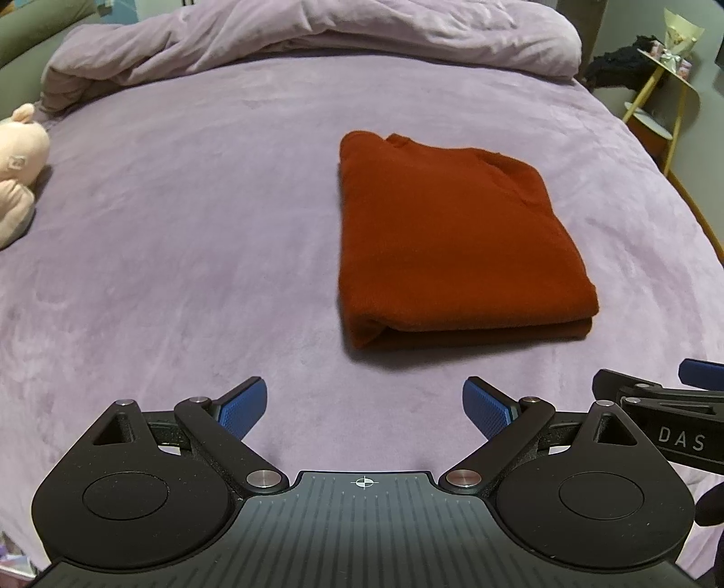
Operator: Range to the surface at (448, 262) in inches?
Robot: 9.6
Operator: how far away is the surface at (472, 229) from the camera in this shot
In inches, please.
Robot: 10.4
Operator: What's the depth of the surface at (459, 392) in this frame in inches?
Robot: 9.3
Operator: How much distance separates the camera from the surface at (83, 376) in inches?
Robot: 8.9
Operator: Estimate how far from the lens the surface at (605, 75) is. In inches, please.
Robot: 56.8
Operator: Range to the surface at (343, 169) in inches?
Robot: 12.9
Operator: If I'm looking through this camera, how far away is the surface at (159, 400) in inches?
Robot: 8.9
